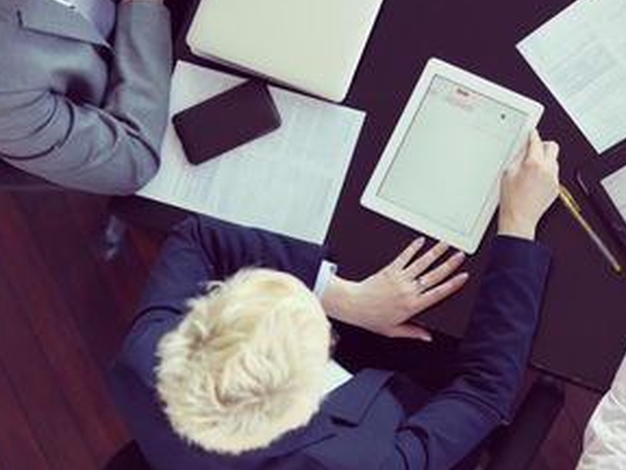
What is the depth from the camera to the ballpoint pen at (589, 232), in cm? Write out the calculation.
Edge pixels: (559, 187), (619, 272)
Actual size parallel to the image plane ≈ 15.5 cm
Size in pixels = √((619 − 559)² + (272 − 187)²) = 104 px
Focal length ≈ 1020 px
Distance from the camera = focal length × actual size ÷ size in pixels = 1020 × 15.5 ÷ 104 = 152.0 cm
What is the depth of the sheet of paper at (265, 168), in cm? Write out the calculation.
Edge pixels: (167, 130), (345, 180)
Actual size parallel to the image plane ≈ 28.8 cm
Size in pixels = √((345 − 167)² + (180 − 130)²) = 185 px
Distance from the camera = focal length × actual size ÷ size in pixels = 1020 × 28.8 ÷ 185 = 158.8 cm
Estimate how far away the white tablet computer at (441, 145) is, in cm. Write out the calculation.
Edge pixels: (486, 79), (412, 230)
Actual size parallel to the image plane ≈ 25.5 cm
Size in pixels = √((486 − 412)² + (230 − 79)²) = 168 px
Distance from the camera = focal length × actual size ÷ size in pixels = 1020 × 25.5 ÷ 168 = 154.8 cm
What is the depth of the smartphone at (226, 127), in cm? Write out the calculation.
Edge pixels: (180, 142), (274, 99)
Actual size parallel to the image plane ≈ 16.1 cm
Size in pixels = √((274 − 180)² + (142 − 99)²) = 103 px
Distance from the camera = focal length × actual size ÷ size in pixels = 1020 × 16.1 ÷ 103 = 159.4 cm
